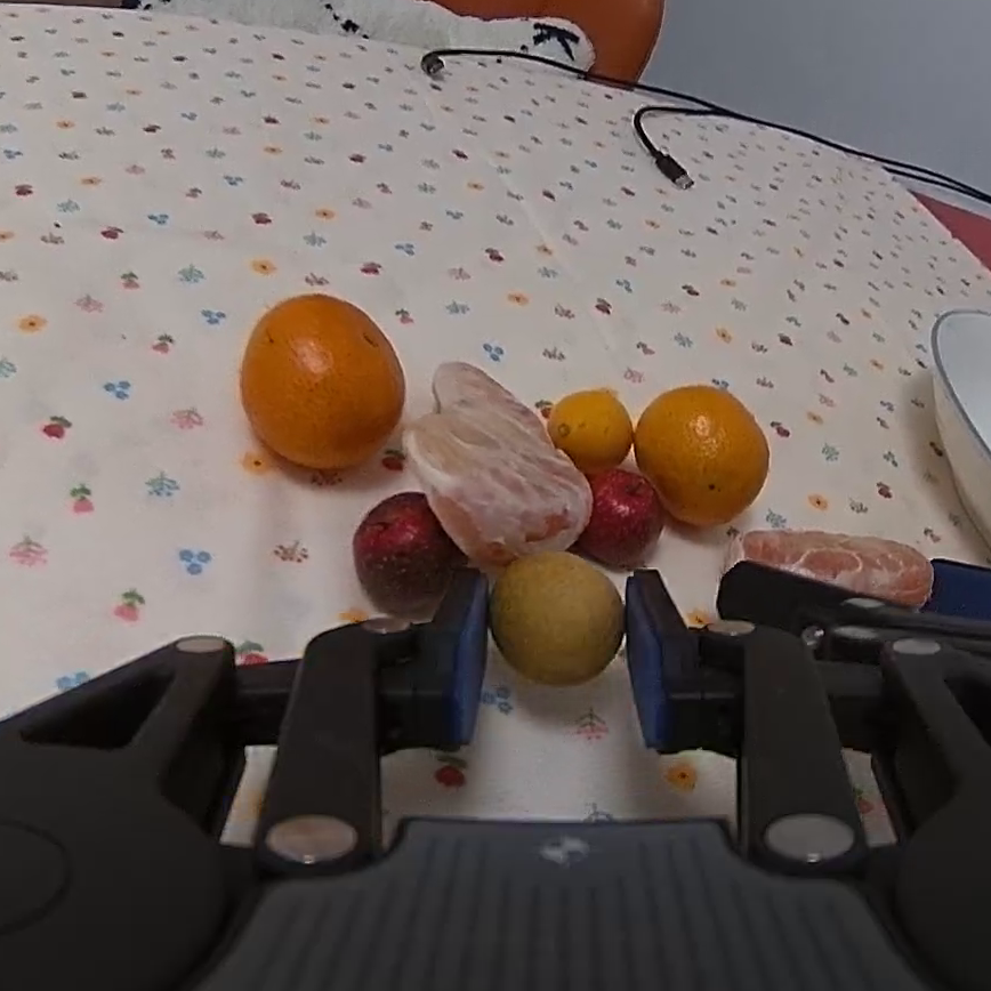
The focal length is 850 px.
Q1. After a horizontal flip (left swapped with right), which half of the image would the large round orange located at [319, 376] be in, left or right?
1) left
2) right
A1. 2) right

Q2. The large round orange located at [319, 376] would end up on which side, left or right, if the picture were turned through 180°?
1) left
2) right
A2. 2) right

